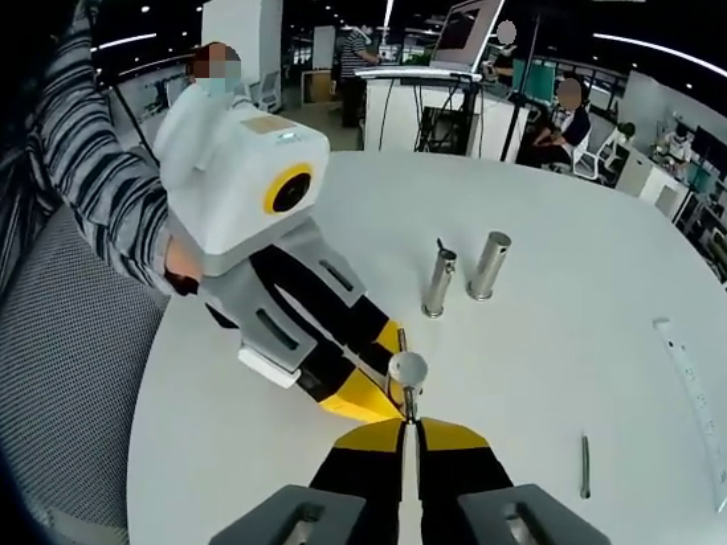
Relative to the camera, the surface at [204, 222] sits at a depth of 97 millimetres.
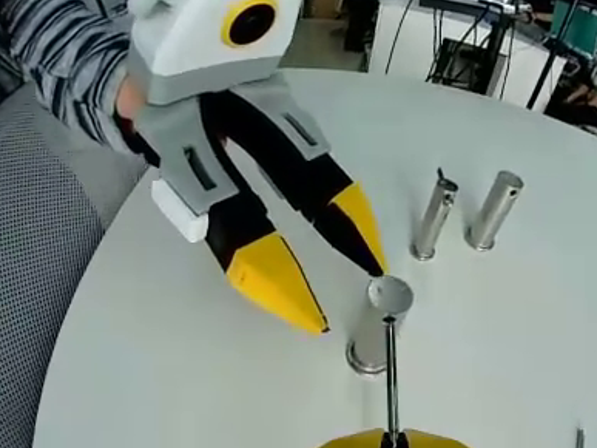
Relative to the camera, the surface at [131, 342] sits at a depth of 182 millimetres.
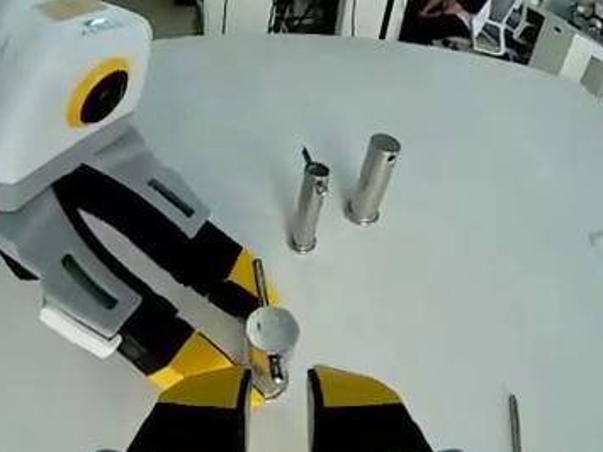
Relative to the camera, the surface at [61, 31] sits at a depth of 66 millimetres.
